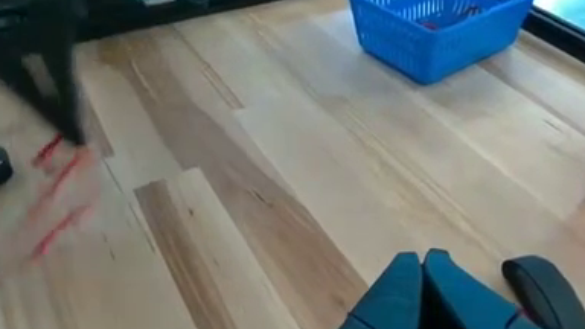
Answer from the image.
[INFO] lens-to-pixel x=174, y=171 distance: 35.0 centimetres
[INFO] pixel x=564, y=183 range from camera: 31.6 centimetres
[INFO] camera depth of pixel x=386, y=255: 28.3 centimetres
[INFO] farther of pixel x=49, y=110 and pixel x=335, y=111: pixel x=335, y=111
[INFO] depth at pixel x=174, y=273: 28.5 centimetres
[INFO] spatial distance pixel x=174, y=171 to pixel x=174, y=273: 8.7 centimetres
